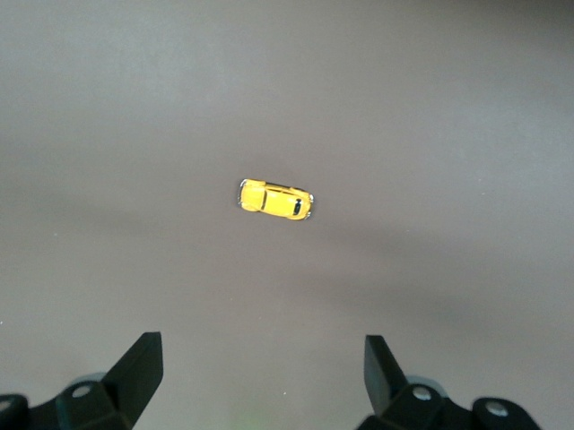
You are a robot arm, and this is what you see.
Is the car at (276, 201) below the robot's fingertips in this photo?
no

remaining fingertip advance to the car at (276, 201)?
about 35.1 cm

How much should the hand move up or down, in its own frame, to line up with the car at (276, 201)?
up by 4.2 cm

